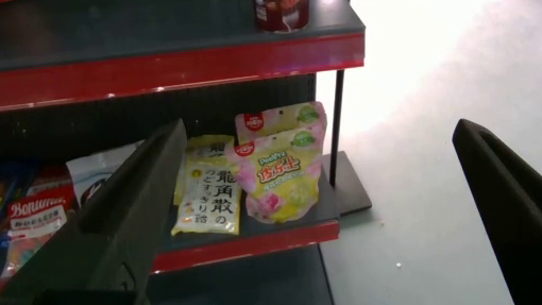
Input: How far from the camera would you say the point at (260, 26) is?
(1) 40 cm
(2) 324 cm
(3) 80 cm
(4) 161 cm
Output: 1
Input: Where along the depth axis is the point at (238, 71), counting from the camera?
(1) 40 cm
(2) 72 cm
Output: 1
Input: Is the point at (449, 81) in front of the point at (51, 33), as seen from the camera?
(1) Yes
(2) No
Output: 2
